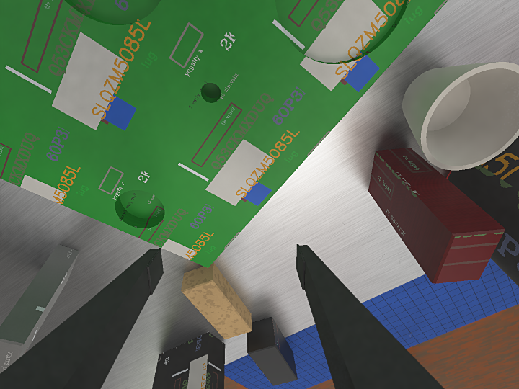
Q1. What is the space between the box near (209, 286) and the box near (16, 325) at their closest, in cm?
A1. 6.7

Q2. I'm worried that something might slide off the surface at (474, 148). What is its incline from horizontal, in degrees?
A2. 77

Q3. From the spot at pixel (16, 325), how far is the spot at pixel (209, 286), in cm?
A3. 9.9

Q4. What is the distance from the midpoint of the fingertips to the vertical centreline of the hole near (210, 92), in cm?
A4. 6.4

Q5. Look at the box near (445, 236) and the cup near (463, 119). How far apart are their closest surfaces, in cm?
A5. 0.4

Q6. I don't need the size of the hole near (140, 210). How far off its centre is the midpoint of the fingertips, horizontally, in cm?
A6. 5.0

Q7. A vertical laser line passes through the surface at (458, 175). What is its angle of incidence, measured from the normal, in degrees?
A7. 90

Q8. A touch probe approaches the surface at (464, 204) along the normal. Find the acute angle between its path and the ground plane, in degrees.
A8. 0

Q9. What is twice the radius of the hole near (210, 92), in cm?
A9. 0.9

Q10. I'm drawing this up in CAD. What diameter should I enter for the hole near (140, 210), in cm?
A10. 2.6

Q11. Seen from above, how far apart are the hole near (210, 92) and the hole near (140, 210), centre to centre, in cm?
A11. 7.7

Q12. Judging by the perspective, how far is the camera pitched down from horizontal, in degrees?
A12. 56

